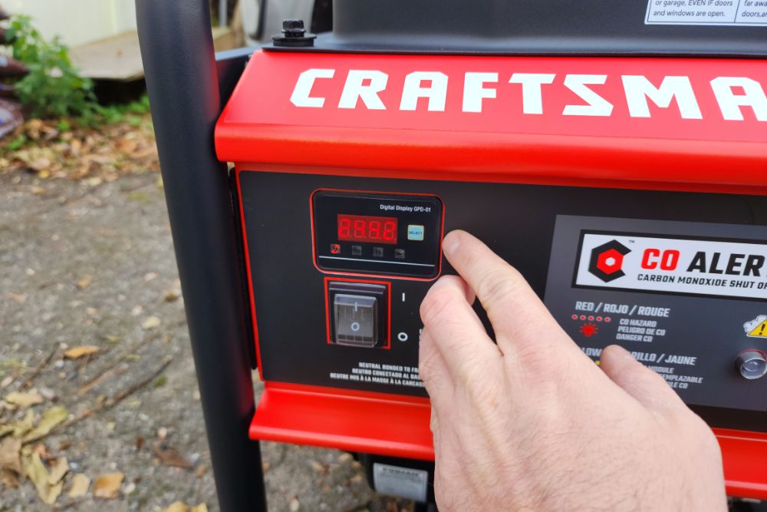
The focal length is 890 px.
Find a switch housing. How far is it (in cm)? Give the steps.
Position in the image: (358, 314)
Edge pixels: (341, 281), (375, 348)
Span in the image = sqrt((375 - 341)^2 + (348 - 281)^2) = 75 px
Physical span ≈ 3.5 cm
Distance from the camera = focal length * physical span / span in the image = 890 * 3.5 / 75 = 41.5 cm
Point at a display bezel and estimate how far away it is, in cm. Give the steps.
Position in the image: (377, 252)
Edge pixels: (311, 227), (440, 241)
Span in the image = sqrt((440 - 311)^2 + (241 - 227)^2) = 130 px
Physical span ≈ 5.9 cm
Distance from the camera = focal length * physical span / span in the image = 890 * 5.9 / 130 = 40.4 cm
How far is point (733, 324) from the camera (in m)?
0.41
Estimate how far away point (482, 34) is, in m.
0.42
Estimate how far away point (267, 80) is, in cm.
40.3
